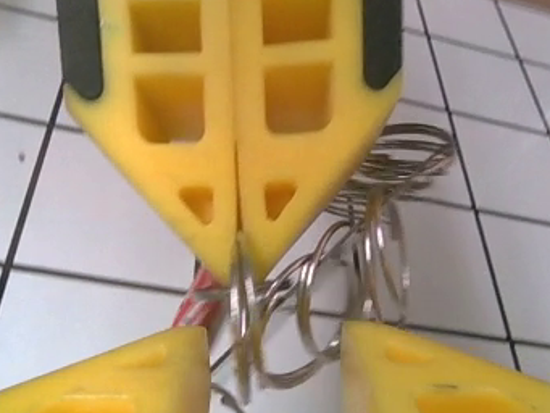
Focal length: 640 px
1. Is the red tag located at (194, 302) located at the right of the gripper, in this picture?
No
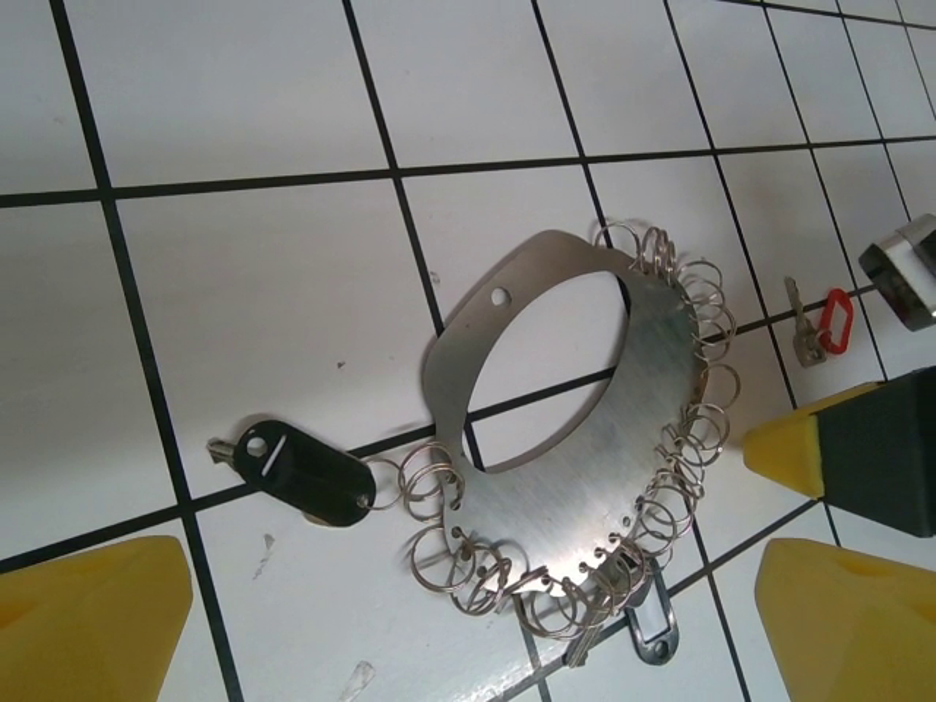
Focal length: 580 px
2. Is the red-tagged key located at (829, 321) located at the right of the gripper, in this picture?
Yes
